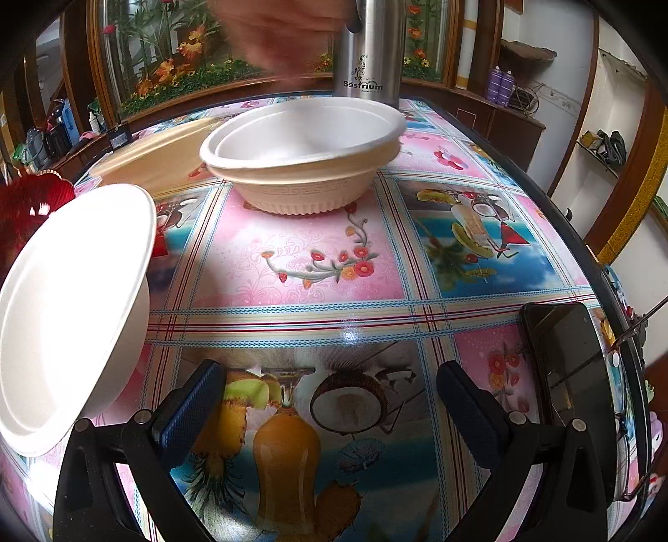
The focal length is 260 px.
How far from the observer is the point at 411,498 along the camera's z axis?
7.8cm

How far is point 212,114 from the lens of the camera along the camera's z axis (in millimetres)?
400

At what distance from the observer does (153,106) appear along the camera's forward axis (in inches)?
32.25

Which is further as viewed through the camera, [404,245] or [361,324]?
[404,245]

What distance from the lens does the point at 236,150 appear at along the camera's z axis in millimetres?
186

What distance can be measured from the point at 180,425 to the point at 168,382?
56 millimetres

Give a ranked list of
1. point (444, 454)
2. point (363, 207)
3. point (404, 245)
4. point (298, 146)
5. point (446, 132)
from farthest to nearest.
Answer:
point (446, 132)
point (298, 146)
point (363, 207)
point (404, 245)
point (444, 454)

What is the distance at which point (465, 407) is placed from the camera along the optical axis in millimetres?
78

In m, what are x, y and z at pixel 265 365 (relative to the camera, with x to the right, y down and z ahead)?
(-0.031, 0.037, 0.116)

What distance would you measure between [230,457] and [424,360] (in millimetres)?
103

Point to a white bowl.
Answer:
(70,316)

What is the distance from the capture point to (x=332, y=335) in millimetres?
126

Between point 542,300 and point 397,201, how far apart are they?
13.8 centimetres

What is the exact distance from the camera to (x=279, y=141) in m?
0.209

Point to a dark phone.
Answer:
(572, 375)

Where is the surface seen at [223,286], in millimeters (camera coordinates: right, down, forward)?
(-64, -1, 144)

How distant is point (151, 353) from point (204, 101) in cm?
128.6

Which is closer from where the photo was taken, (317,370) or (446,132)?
(317,370)

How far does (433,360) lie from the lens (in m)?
0.117
